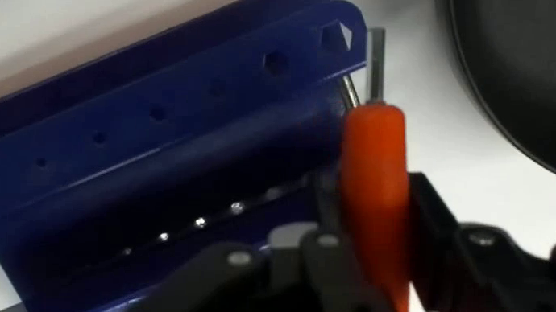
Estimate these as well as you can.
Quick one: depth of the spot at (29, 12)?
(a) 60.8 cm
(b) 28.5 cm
b
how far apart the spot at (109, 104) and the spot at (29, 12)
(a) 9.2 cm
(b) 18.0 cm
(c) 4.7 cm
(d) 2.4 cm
a
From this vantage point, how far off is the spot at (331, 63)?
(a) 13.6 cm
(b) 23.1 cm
b
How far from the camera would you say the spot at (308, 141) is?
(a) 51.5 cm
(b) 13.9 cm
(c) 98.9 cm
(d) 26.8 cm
d
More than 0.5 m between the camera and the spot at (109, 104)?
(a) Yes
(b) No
b
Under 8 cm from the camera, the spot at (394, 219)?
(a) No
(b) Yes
a
